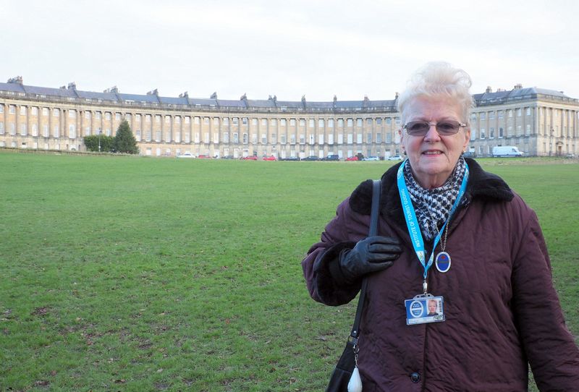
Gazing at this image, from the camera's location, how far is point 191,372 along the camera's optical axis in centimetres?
646

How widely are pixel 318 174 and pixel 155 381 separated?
3326 cm

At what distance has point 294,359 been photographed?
6.82 m

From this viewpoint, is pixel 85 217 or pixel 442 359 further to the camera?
pixel 85 217

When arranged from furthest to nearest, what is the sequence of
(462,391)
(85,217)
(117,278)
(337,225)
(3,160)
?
(3,160) > (85,217) > (117,278) > (337,225) > (462,391)

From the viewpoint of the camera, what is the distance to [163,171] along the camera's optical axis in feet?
131

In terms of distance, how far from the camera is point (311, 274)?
321cm

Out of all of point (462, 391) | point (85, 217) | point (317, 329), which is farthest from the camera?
point (85, 217)

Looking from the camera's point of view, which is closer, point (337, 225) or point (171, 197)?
point (337, 225)

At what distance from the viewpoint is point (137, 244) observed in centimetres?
1381

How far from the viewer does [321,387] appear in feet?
20.0

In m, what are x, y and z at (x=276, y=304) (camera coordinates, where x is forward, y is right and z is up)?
(9.12, -0.20, -1.70)

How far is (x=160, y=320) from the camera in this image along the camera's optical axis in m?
8.31

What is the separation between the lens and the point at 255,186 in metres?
29.1

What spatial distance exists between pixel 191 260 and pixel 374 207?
956 cm

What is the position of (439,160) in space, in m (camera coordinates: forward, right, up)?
(2.96, 0.76, 0.18)

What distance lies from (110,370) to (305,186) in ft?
76.6

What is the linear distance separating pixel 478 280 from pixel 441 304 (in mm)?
210

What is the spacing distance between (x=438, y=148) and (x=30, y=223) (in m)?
15.8

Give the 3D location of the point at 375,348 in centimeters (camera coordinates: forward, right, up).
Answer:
(288, 42, -75)

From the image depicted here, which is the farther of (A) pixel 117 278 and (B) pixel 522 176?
(B) pixel 522 176

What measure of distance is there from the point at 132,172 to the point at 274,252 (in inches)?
1048

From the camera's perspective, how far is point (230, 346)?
730 centimetres
